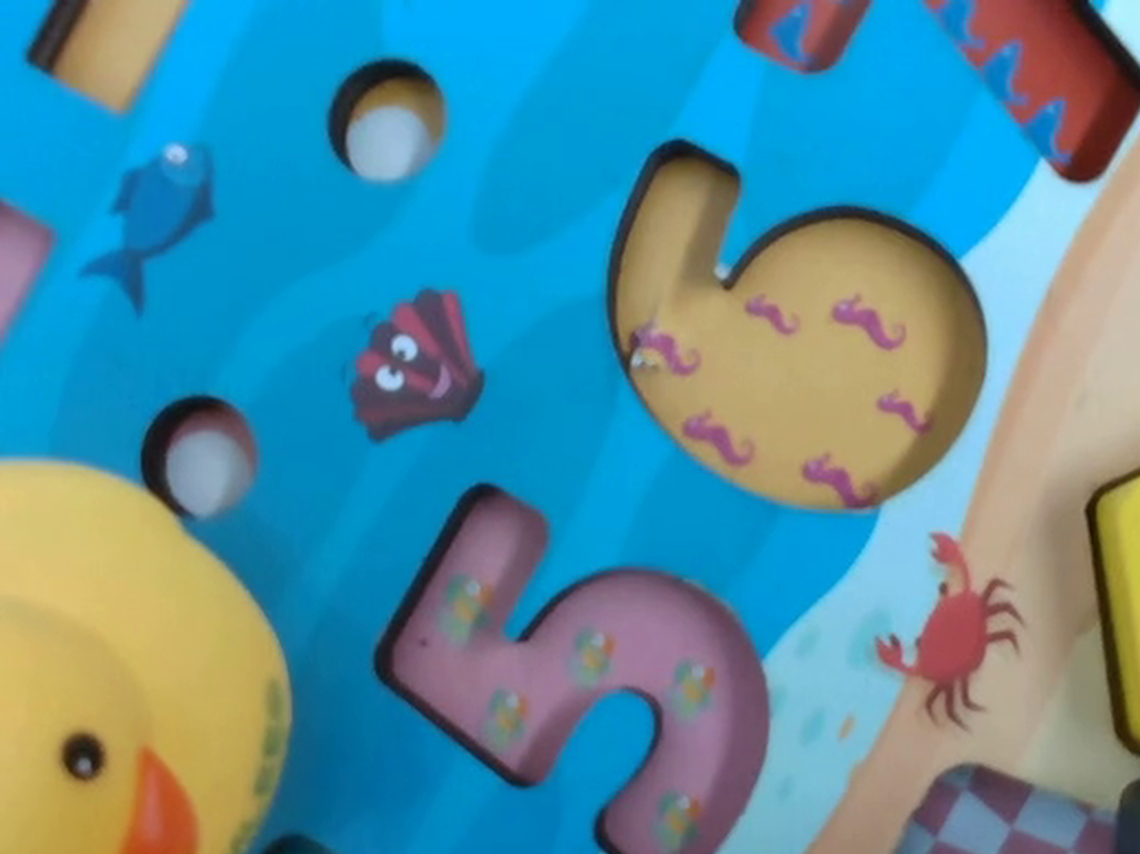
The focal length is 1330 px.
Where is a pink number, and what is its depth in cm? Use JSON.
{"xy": [627, 631], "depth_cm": 11.5}
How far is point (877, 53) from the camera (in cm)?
11.4
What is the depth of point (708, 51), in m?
0.12
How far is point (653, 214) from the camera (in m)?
0.12
